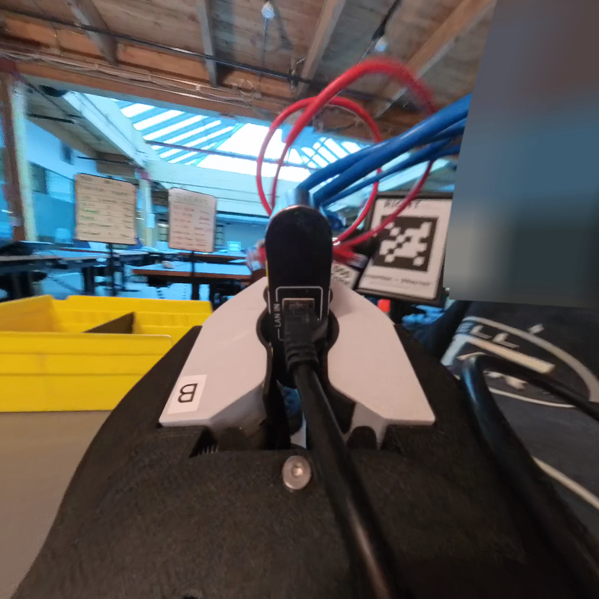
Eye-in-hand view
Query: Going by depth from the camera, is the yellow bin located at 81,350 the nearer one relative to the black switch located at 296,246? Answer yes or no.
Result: no
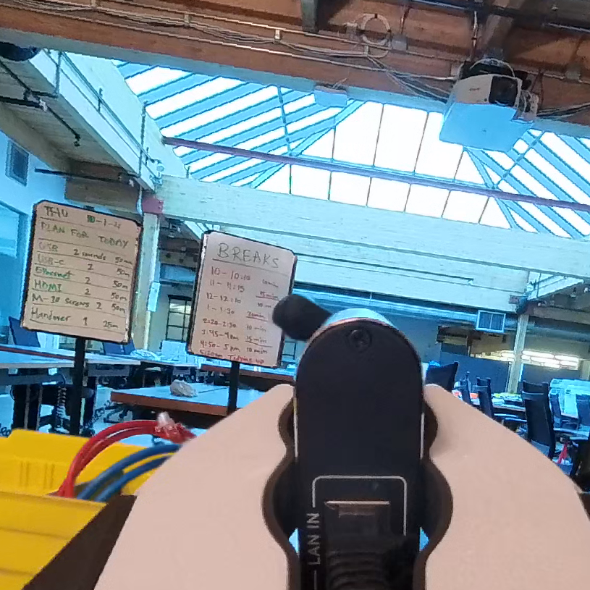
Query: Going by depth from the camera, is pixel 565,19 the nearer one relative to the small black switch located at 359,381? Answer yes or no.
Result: no
